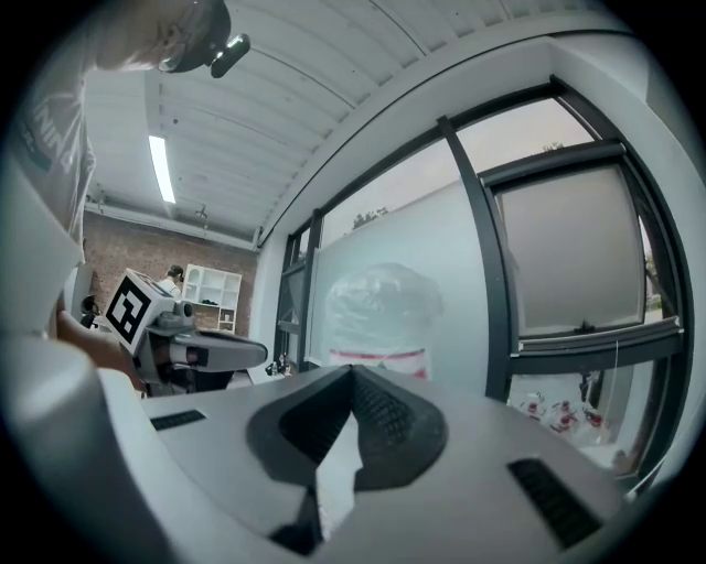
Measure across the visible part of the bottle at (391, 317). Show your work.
Physical size ≈ 22.3 cm
Endpoints: (325, 307), (432, 324)
Size in pixels = √((432 − 325)² + (324 − 307)²) = 108 px
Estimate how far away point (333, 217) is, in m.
1.823
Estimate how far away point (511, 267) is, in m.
0.542
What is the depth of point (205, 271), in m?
2.317
